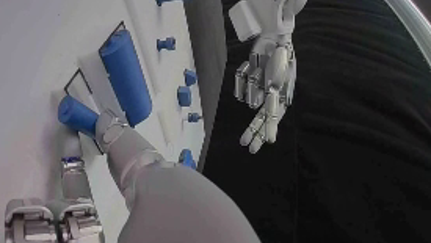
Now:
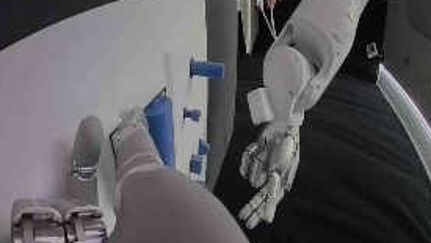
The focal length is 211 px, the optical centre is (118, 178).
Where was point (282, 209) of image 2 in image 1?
[287, 127]
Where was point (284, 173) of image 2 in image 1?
[281, 86]
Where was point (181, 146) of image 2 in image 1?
[161, 81]
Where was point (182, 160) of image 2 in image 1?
[167, 95]
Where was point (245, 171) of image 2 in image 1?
[240, 94]
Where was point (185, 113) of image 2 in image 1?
[159, 44]
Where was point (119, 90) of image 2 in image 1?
[71, 38]
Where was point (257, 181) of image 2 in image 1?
[255, 101]
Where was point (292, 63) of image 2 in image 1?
out of view
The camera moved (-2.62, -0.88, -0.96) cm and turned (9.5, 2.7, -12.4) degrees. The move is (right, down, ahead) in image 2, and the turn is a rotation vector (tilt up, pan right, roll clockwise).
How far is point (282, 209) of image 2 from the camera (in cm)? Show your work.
Same point in image 1: (287, 127)
Lens distortion: too large to triangulate
Depth ~ 82.7 cm
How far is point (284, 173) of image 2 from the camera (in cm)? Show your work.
Same point in image 1: (281, 86)
Lens distortion: too large to triangulate
Depth ~ 31.9 cm
